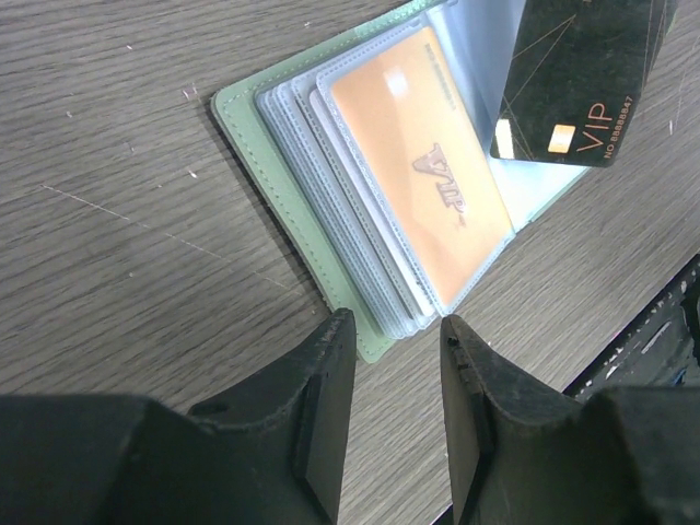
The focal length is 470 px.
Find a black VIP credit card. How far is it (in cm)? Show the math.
Location: (588, 41)
Edges: (512, 61), (640, 91)
Size in the image = √((640 − 512)² + (91 − 61)²) = 131 px
True size ≈ 4.9 cm
Depth = focal length × true size ÷ size in the image = 470 × 4.9 ÷ 131 = 17.6 cm
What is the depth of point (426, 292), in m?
0.164
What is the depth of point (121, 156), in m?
0.126
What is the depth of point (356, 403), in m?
0.178
